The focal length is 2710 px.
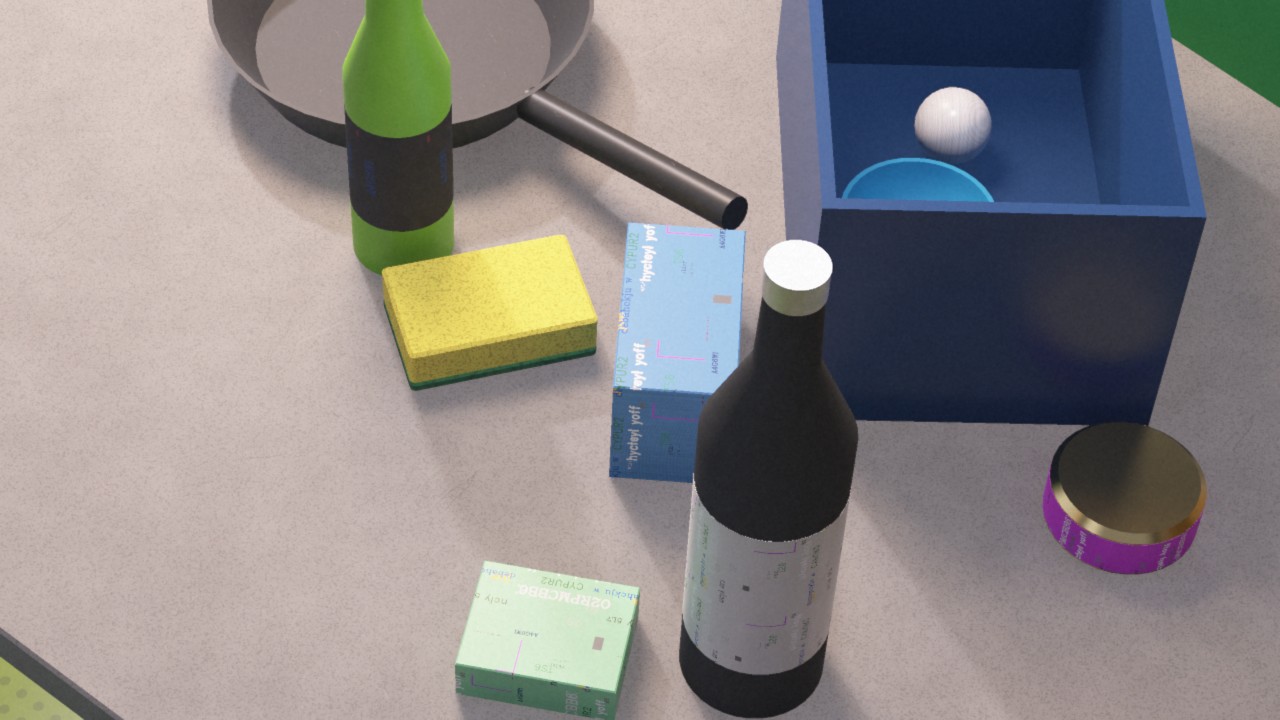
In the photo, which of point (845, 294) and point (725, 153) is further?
point (725, 153)

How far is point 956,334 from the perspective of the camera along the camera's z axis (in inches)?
58.01

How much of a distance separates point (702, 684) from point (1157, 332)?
319 millimetres

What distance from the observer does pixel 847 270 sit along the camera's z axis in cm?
143.5

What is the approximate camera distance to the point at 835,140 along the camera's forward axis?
5.486 ft

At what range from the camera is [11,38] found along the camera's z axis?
170.9 cm

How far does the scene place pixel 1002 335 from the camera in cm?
147.4

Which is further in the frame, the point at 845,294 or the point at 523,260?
the point at 523,260

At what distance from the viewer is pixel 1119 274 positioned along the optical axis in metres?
1.44

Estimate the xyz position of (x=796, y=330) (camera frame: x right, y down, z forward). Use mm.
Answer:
(69, -13, 1203)

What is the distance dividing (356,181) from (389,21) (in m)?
0.12

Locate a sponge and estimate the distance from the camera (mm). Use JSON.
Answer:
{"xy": [489, 312], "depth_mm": 1530}

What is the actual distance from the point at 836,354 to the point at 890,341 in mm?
31

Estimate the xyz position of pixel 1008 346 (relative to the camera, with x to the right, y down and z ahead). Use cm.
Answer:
(20.1, -0.7, 148.1)

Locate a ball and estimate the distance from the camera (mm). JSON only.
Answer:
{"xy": [953, 125], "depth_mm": 1628}

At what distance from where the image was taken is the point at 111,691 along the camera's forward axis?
4.561 ft

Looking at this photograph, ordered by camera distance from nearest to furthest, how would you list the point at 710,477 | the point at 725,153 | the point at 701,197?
1. the point at 710,477
2. the point at 701,197
3. the point at 725,153

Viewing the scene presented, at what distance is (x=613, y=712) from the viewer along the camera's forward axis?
1.38 m

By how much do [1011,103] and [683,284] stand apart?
0.32 meters
